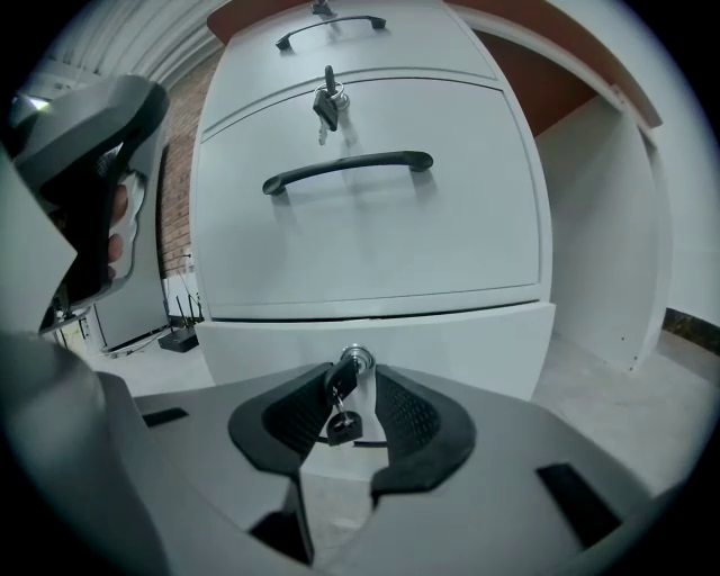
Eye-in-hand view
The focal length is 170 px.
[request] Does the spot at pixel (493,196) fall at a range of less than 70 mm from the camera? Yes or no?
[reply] no
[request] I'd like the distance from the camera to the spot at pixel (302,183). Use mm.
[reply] 109
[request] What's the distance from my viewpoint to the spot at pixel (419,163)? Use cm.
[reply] 8.8
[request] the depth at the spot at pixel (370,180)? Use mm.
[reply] 103
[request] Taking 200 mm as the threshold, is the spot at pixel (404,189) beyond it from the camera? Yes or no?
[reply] no
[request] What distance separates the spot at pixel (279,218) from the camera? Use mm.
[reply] 115
